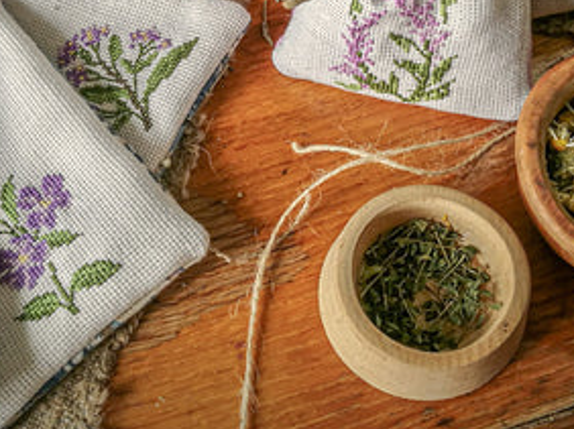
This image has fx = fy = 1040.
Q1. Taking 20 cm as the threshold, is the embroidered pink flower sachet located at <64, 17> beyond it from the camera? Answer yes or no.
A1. yes

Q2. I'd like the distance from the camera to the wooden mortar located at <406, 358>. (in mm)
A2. The wooden mortar located at <406, 358> sits about 280 mm away.

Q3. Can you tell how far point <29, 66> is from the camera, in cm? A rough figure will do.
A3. That's 33 cm.

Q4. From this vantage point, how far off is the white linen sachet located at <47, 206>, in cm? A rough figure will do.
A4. The camera is 32 cm from the white linen sachet located at <47, 206>.

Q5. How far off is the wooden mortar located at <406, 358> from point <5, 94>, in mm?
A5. 150 mm

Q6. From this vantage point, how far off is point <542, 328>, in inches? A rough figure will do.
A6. Around 13 in.

